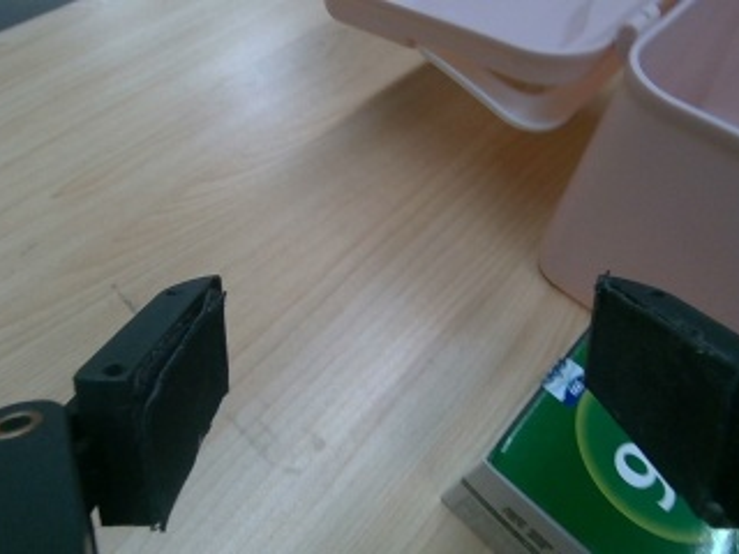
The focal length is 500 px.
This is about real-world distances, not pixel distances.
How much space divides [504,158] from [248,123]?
17.5 cm

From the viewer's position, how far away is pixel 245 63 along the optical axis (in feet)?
1.236

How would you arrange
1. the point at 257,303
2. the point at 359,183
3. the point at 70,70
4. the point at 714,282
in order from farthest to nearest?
the point at 70,70, the point at 359,183, the point at 257,303, the point at 714,282

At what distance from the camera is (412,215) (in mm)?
303

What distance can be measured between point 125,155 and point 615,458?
31.3 cm

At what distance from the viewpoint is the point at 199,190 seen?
303 millimetres

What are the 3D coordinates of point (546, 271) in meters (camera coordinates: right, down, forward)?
(0.097, -0.003, 0.277)

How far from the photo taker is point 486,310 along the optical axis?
0.270 m

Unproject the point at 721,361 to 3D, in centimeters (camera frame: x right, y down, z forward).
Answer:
(4.8, 1.2, 7.0)

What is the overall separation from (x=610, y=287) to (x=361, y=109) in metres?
0.292

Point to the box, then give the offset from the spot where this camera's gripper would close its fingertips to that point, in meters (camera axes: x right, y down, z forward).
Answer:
(603,485), offset (0.064, 0.056, 0.039)

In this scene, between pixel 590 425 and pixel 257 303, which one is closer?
pixel 590 425

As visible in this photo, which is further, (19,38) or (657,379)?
(19,38)

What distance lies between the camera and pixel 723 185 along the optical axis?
0.185 meters

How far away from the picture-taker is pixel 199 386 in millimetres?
81

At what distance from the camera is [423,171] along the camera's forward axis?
0.324 m

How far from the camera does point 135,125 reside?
1.088 ft

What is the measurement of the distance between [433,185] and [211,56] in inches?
8.13
